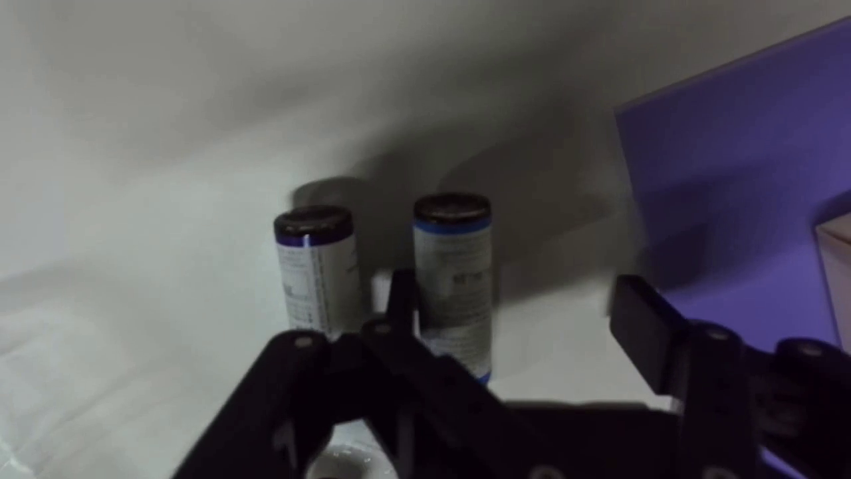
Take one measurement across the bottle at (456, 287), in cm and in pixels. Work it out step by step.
Actual size ≈ 2.2 cm
Opposite edges: (419, 289), (492, 287)
Apparent size = √((492 - 419)² + (289 - 287)²) = 73 px
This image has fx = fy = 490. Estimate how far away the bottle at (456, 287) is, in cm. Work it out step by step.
Depth = focal length × actual size / apparent size = 490 × 2.2 / 73 = 14.8 cm
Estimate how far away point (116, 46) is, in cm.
14.4
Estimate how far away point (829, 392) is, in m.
0.102
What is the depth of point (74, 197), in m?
0.159
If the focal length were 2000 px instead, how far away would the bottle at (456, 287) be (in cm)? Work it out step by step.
Depth = focal length × actual size / apparent size = 2000 × 2.2 / 73 = 60.3 cm
